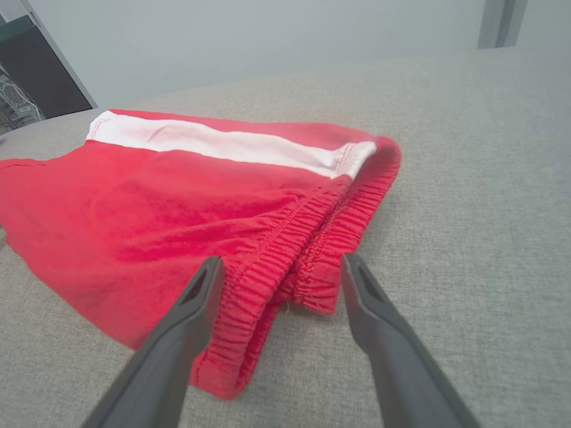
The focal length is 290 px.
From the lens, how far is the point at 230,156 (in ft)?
0.598

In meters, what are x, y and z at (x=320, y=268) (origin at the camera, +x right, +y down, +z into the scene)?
(0.014, 0.022, 0.117)

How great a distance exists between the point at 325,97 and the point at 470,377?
9.77 inches

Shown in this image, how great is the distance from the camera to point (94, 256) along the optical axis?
0.155 metres

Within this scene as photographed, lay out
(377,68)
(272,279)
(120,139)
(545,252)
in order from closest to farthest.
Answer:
(272,279)
(545,252)
(120,139)
(377,68)

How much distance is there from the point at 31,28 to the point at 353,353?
4.608 feet

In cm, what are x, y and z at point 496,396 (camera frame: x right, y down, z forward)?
(7.3, 6.3, 10.1)

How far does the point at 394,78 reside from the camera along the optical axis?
0.288 metres

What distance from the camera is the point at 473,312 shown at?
12.0 cm

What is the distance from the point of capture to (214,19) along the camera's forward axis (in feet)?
1.913

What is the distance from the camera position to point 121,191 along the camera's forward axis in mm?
189

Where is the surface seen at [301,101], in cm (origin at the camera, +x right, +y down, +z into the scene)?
(1.6, -10.9, 28.4)

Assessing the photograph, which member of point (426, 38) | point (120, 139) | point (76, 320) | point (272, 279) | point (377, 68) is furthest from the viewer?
point (426, 38)

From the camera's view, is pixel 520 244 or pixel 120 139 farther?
pixel 120 139

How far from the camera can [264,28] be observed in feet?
1.896

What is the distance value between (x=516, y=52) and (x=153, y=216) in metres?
0.373

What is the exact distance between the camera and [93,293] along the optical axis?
5.25 inches

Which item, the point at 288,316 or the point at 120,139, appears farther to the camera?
the point at 120,139

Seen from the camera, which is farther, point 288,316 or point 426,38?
point 426,38

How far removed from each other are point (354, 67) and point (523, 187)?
24.0 centimetres

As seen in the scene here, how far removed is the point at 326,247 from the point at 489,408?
3.06 inches

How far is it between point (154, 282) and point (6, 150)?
0.445m

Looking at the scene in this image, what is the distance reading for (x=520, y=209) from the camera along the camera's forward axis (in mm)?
149
